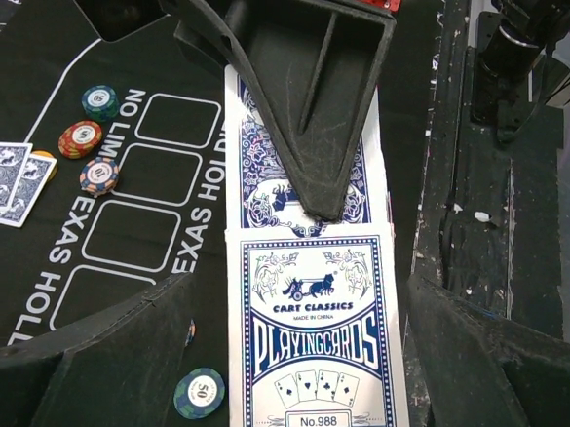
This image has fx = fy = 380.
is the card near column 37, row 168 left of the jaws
Yes
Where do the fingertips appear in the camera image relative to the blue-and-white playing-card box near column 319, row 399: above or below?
Above
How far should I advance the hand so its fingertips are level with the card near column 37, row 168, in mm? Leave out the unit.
260
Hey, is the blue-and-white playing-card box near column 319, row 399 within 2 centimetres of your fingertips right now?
No
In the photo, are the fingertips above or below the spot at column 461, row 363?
Above
